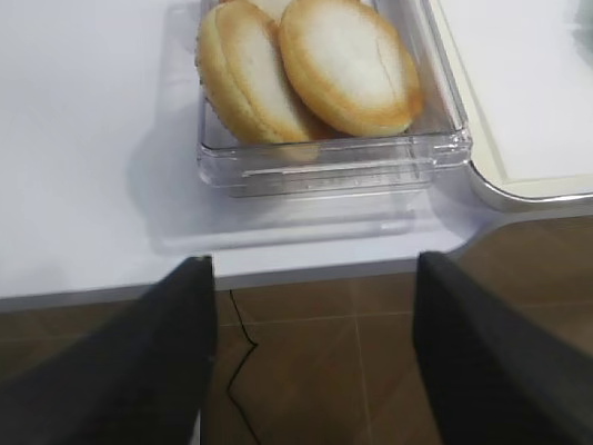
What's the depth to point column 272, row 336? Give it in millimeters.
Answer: 1097 mm
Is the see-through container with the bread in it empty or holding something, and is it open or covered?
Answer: holding something, open
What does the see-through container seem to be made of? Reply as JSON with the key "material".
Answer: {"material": "clear plastic"}
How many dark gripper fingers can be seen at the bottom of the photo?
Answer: There are two dark gripper fingers.
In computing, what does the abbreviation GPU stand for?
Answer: graphics processing unit
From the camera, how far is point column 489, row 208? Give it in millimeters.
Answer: 311 mm
